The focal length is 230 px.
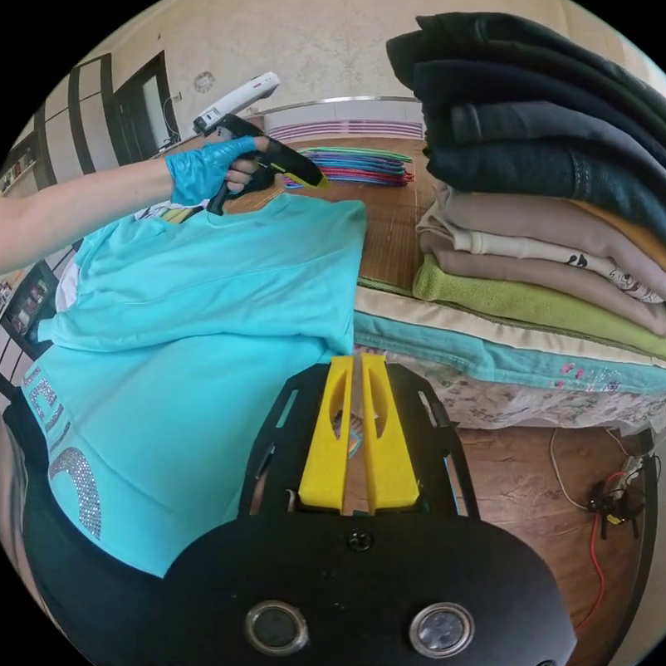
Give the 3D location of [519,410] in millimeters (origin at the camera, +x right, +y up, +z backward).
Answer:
(371, -147, -349)

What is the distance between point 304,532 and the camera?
4.2 centimetres

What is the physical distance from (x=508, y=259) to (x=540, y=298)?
7.3cm

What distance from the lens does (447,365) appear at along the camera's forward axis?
307 mm

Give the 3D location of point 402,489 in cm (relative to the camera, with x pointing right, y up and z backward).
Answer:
(1.9, -4.4, -5.4)

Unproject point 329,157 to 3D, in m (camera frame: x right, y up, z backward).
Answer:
(-0.025, 0.532, -0.601)

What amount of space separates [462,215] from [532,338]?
0.693 ft

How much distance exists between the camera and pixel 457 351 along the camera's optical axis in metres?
0.281

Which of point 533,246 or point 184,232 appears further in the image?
point 184,232

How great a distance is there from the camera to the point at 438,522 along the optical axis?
0.130 ft

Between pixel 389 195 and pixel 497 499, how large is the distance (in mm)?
1029

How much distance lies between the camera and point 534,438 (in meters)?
0.632

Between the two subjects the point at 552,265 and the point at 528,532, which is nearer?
the point at 552,265

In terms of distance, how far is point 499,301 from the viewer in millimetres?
249

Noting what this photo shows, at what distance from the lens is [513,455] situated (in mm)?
615

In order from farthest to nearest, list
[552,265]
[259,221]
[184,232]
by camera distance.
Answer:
[184,232]
[259,221]
[552,265]

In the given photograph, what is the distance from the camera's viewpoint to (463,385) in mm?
348

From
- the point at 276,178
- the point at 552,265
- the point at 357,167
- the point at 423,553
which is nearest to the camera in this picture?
the point at 423,553

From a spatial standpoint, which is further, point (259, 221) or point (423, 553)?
point (259, 221)

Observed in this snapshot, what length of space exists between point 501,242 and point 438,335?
5.50 inches

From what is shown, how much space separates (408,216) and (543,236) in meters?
0.318

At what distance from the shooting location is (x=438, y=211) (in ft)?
0.994

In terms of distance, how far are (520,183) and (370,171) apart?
594 millimetres
